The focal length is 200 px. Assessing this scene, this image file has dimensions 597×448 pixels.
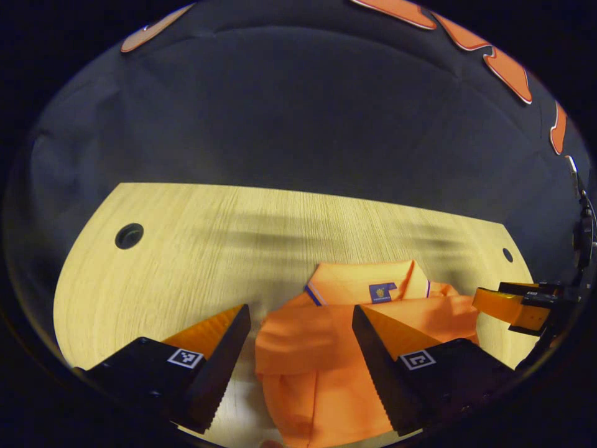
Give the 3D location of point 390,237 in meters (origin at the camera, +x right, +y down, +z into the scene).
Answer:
(0.157, 0.025, 0.312)

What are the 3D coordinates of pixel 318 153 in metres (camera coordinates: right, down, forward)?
(0.029, -0.122, 0.283)

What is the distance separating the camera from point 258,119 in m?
0.231

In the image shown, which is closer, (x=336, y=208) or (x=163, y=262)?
(x=163, y=262)

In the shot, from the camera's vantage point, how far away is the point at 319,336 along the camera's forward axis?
7.07 inches

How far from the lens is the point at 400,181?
30.9cm

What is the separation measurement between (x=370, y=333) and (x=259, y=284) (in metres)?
0.167

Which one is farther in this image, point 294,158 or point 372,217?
point 372,217

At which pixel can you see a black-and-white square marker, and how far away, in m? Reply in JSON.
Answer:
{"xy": [185, 357], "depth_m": 0.059}

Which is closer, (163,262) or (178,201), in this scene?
(163,262)

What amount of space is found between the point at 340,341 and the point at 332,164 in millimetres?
280

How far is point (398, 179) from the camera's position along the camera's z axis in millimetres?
305

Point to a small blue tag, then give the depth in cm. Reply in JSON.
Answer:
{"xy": [382, 291], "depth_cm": 22.5}

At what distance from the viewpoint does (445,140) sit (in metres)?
0.216

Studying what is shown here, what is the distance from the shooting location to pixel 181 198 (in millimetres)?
330

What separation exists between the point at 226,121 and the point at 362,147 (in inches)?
7.87

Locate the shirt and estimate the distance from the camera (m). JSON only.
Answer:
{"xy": [334, 348], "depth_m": 0.168}

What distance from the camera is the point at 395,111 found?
198 mm

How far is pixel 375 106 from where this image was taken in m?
0.200

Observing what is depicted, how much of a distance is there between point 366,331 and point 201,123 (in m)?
0.332
